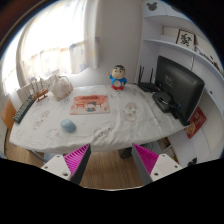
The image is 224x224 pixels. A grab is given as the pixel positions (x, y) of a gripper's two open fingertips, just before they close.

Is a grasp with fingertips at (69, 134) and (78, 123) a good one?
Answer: No

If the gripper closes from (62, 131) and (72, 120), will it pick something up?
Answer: Yes

